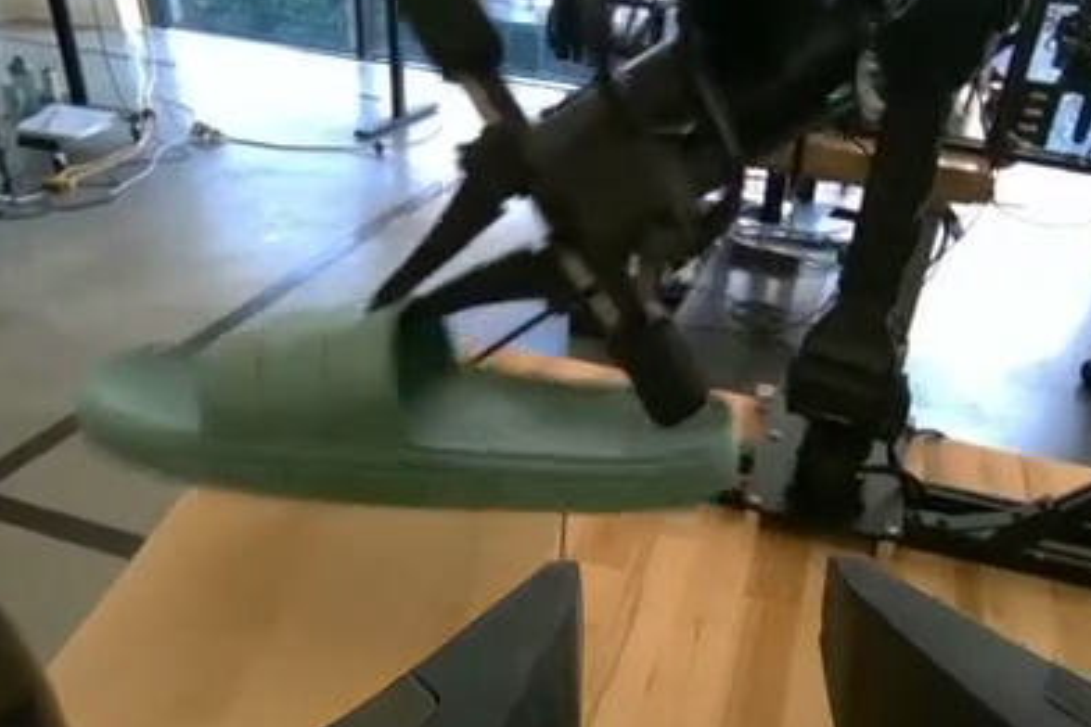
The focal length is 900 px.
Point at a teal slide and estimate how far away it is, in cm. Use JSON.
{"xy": [327, 408], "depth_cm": 33.5}
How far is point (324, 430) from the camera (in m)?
0.337
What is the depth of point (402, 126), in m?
4.707
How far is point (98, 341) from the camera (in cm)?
269.0
